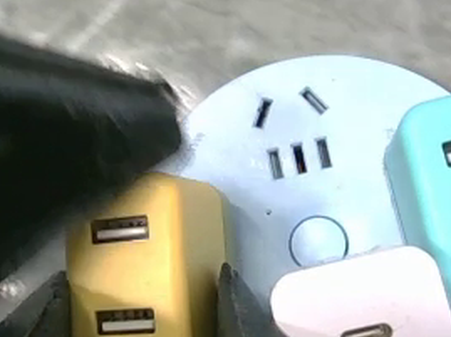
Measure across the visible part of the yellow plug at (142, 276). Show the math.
Physical span ≈ 3.1 cm
Edges: (67, 276), (215, 276)
Span in pixels = 215 - 67 = 148 px
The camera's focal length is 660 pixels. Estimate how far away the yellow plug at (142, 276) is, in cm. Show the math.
Distance from the camera = focal length * physical span / span in pixels = 660 * 3.1 / 148 = 13.8 cm
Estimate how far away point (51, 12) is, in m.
0.208
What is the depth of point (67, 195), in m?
0.104
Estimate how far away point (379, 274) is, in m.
0.095
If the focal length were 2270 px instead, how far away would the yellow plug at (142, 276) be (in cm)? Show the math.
Distance from the camera = focal length * physical span / span in pixels = 2270 * 3.1 / 148 = 47.5 cm
